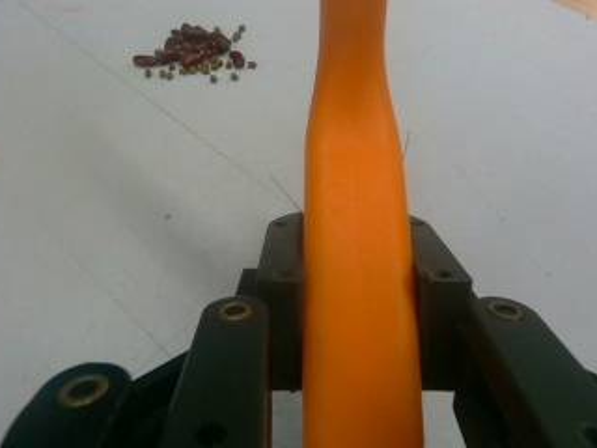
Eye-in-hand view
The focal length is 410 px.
From the camera's point of view, is the point at x=263, y=353 more than 0.16 m away? Yes or no?

no

How far do you reckon the point at x=163, y=232 is from the point at x=263, y=353?

Close to 0.155 m.

Find the distance between the point at x=297, y=234 and the camera.

Around 0.099 m.

Out of the point at x=140, y=262 and the point at x=237, y=124, which is closer in?

The point at x=140, y=262.

Distance of the point at x=530, y=238 from the lens?

Estimated at 0.210 m.

